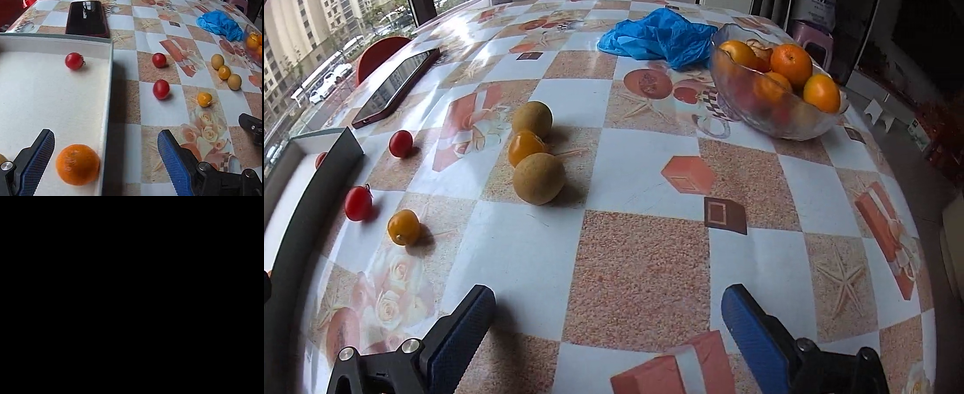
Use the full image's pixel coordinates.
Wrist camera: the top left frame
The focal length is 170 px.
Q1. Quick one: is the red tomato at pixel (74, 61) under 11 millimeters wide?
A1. No

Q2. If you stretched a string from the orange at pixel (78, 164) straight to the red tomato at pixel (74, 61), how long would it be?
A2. About 141 millimeters.

